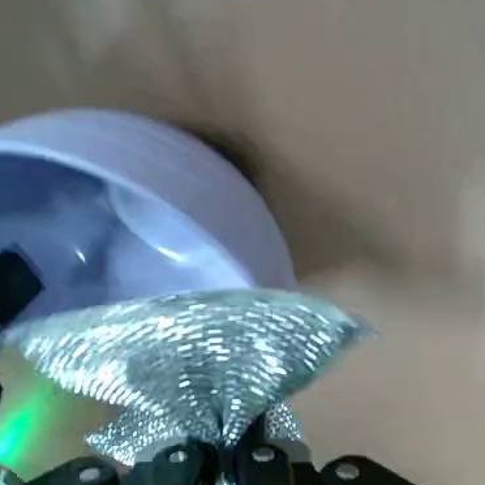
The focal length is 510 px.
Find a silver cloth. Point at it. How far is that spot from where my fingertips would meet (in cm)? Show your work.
Where the fingertips would meet: pixel (236, 411), depth: about 15.6 cm
Silver cloth: pixel (191, 363), depth: about 12.0 cm
Forward = object depth - fingertip depth = 12.0 - 15.6 = -3.6 cm
Right of the fingertips: about -0.9 cm
Down from the fingertips: about -2.4 cm
Distance = sqrt(forward^2 + right^2 + down^2) = sqrt((-3.6)^2 + (-0.9)^2 + (-2.4)^2) = 4.4 cm
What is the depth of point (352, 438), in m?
0.297
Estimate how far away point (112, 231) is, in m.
0.219
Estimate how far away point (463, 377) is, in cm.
22.3
